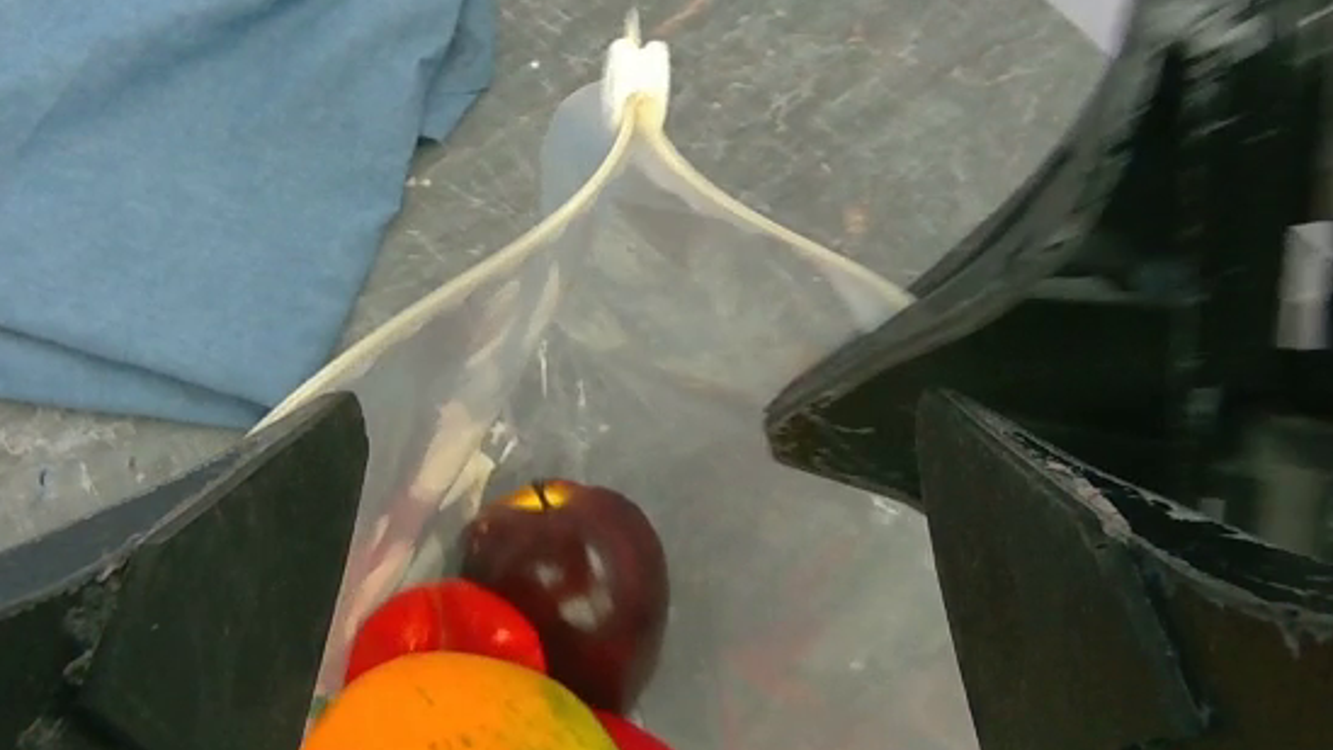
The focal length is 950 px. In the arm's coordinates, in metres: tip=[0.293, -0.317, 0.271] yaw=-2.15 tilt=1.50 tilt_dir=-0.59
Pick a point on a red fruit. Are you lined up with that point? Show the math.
Red fruit: pixel (438, 617)
Going straight down, the gripper lands at: (536, 659)
Gap right in the image ≈ -0.029 m
Gap up in the image ≈ 0.010 m
Image right, in the arm's axes = (cos(yaw), sin(yaw)) = (cos(-2.15), sin(-2.15)) = (-0.547, -0.837)
Image up, in the arm's axes = (-sin(yaw), cos(yaw)) = (0.837, -0.547)
Move = gap right * image right + gap up * image up = -0.029 * (-0.547, -0.837) + 0.010 * (0.837, -0.547) = (0.024, 0.019) m
New position = tip + move = (0.293, -0.317) + (0.024, 0.019) = (0.317, -0.298) m
Length of the move = sqrt(0.024^2 + 0.019^2) = 0.031 m
Lined up (within 0.02 m)? 0.031 >= 0.02, so no
